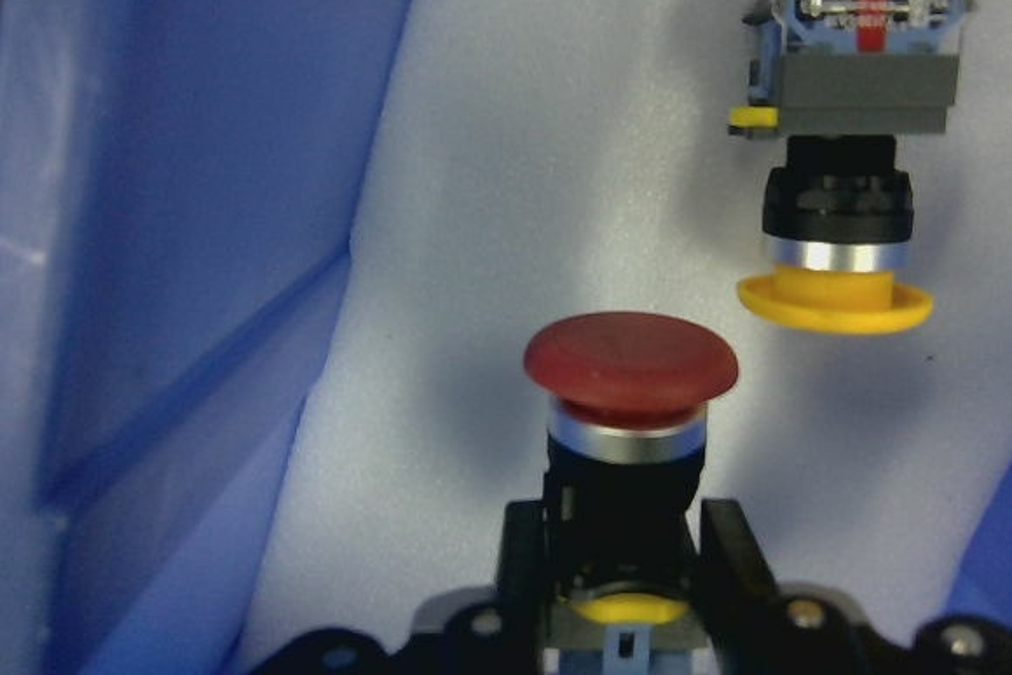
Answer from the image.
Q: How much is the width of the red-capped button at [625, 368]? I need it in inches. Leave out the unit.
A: 1.5
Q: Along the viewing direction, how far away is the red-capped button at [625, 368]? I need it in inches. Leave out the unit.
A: 5.5
